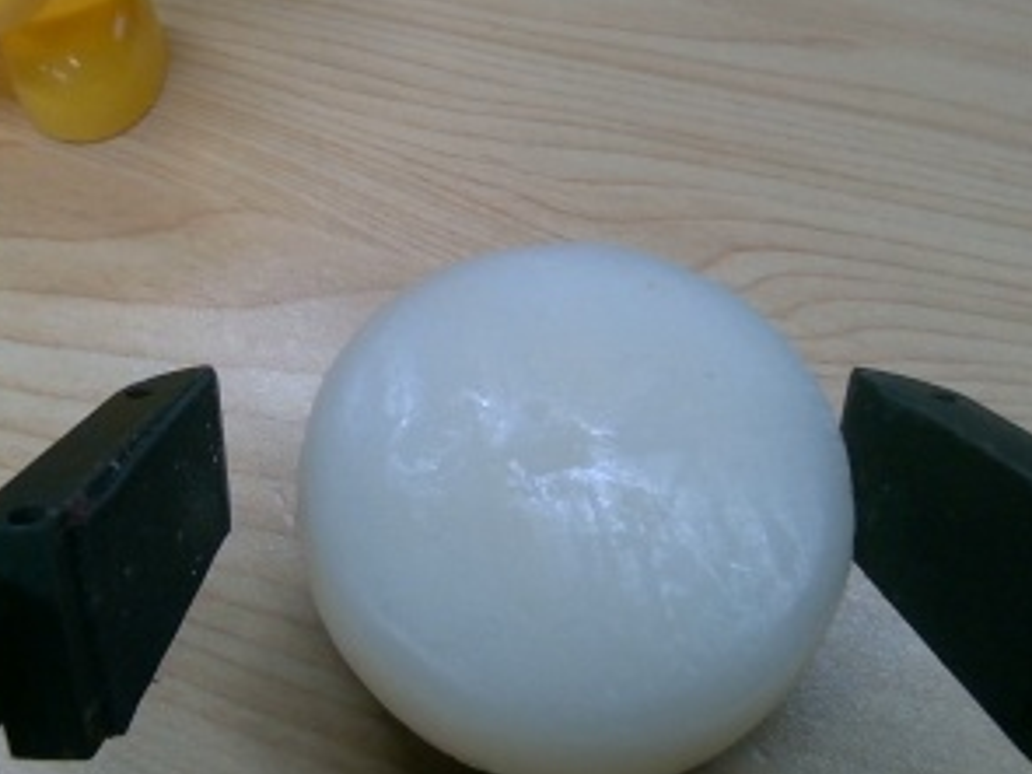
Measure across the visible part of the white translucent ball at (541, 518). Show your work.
Real size ≈ 6.2 cm
Edges: (302, 518), (851, 518)
Size in the image = 851 − 302 = 549 px
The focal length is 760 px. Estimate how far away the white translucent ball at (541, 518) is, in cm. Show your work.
Distance = focal length × real size / size in the image = 760 × 6.2 / 549 = 8.6 cm
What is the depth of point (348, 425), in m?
0.088
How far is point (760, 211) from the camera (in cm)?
15.0
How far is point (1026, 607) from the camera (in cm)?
6.7
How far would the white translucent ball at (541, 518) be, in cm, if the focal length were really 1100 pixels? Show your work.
Distance = focal length × real size / size in the image = 1100 × 6.2 / 549 = 12.4 cm
